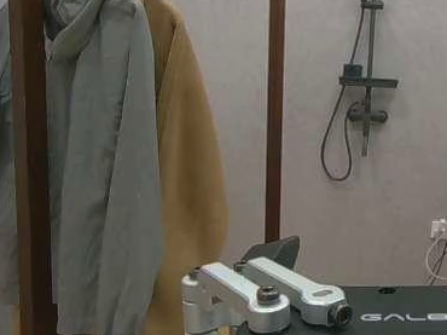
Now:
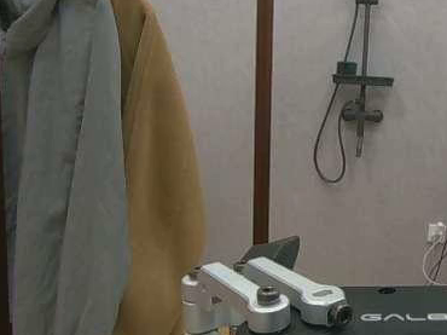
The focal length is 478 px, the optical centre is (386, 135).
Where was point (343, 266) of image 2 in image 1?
[349, 262]
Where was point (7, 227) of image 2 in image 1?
[51, 215]
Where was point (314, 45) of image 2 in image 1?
[322, 48]
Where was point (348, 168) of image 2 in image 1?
[354, 167]
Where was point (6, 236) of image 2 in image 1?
[50, 223]
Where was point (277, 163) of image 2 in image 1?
[285, 162]
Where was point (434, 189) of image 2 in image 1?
[437, 187]
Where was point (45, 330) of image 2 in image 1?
[86, 307]
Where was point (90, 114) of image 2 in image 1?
[128, 113]
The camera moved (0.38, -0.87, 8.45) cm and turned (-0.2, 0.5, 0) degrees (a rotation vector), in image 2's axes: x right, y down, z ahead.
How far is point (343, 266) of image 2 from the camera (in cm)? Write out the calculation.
Same point in image 1: (349, 262)
Lens distortion: small
Without the rotation = (349, 262) rotated by (0.2, -0.5, 0) degrees = (345, 260)
Shift in y = 260 - 266 = -6 px, too small to triangulate
Depth by eye ≈ 236.0 cm
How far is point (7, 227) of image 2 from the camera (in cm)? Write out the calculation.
Same point in image 1: (51, 215)
Lens distortion: small
Without the rotation = (51, 215) rotated by (0.2, -0.5, 0) degrees = (45, 214)
Shift in x = 45 - 7 = 38 px
Pixels from centre = 45 - 386 = -341 px
Depth = (focal length * move right - pixels from centre * move ahead) / shift = (478 * 0.38 - (-341) * 8.45) / 38 = (181.64 - (-2881.45)) / 38 = 3063.09 / 38 = 80.6 cm
